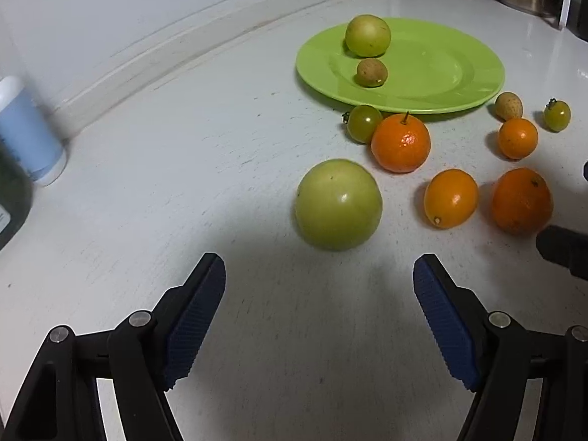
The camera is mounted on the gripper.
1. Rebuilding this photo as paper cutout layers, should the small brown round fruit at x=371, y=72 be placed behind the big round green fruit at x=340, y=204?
yes
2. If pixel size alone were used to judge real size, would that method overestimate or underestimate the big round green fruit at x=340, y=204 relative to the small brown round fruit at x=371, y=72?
overestimate
